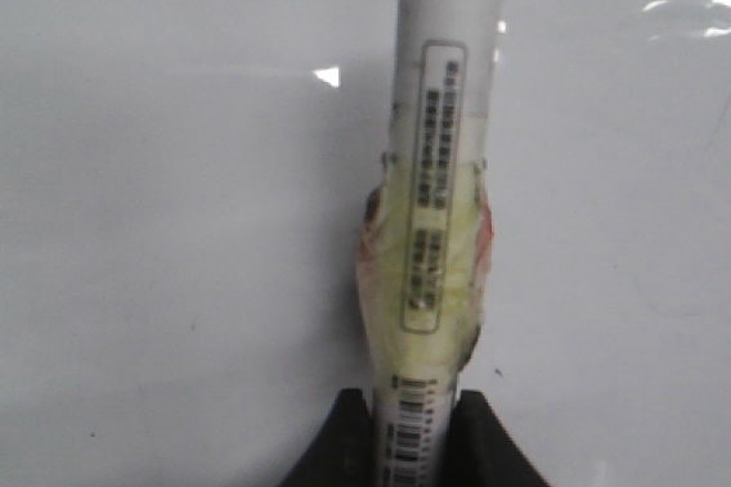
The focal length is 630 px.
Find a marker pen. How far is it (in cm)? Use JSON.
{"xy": [429, 231], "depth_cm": 8.7}
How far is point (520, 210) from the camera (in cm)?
14.1
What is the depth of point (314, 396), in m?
0.141
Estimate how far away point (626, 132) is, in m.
0.142
